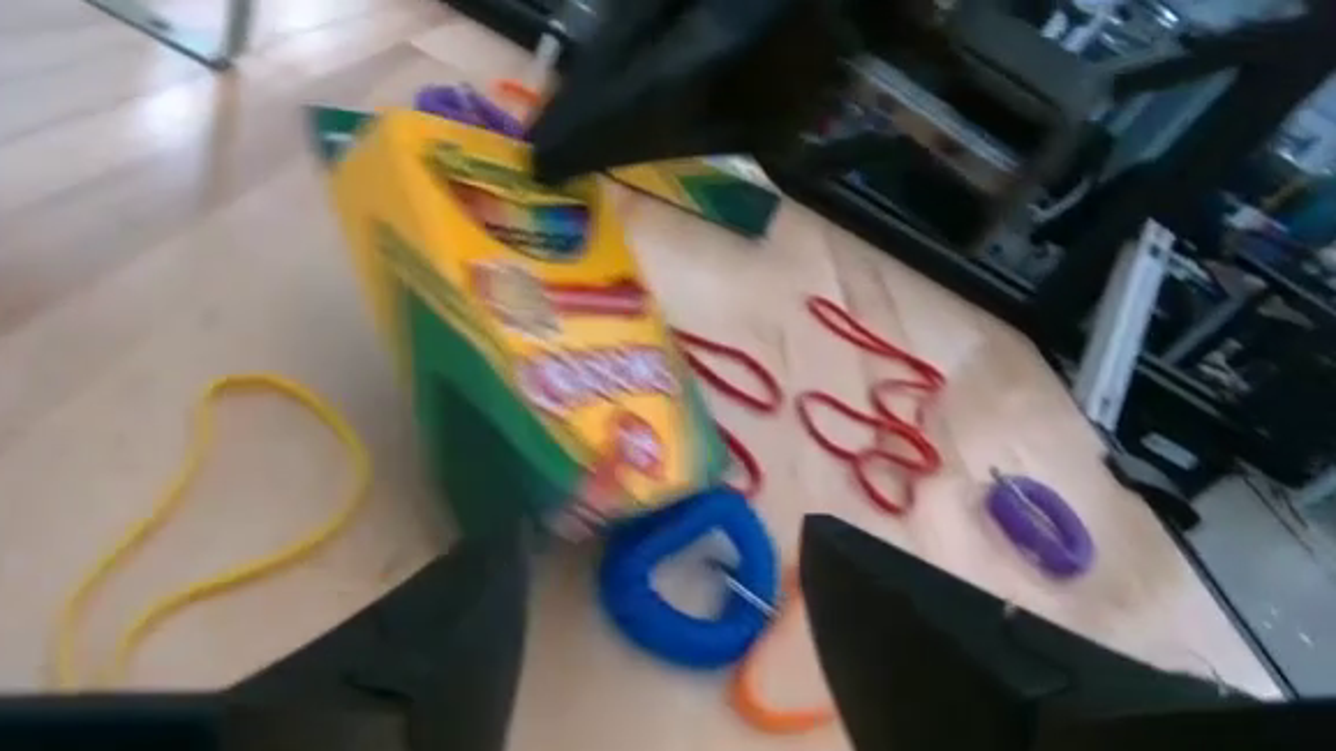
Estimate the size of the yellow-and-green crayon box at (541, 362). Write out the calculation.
True size ≈ 9.5 cm
Endpoints: (448, 121), (603, 522)
Size in pixels = √((603 - 448)² + (522 - 121)²) = 430 px
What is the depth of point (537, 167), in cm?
18.4
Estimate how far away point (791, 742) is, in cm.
16.9
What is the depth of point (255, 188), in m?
0.233
